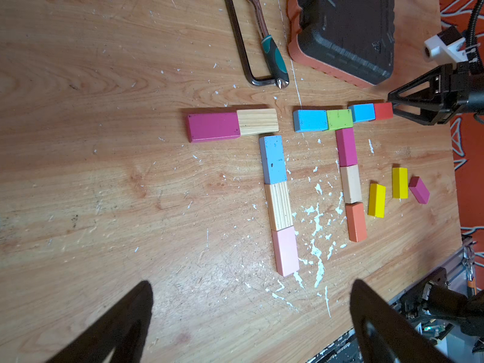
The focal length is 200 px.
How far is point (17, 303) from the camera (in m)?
0.169
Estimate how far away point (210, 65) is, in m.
0.251
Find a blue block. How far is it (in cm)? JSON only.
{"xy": [271, 142], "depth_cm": 27.2}
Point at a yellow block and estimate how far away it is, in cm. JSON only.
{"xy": [400, 171], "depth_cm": 41.8}
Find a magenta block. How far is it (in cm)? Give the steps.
Position in the image: (208, 126)
Edge pixels: (187, 128), (239, 124)
Size in the image = sqrt((239 - 187)**2 + (128 - 124)**2) = 52 px
Real size ~ 6.1 cm
Distance from the camera = focal length * real size / size in the image = 200 * 6.1 / 52 = 23.5 cm
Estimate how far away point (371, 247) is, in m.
0.387
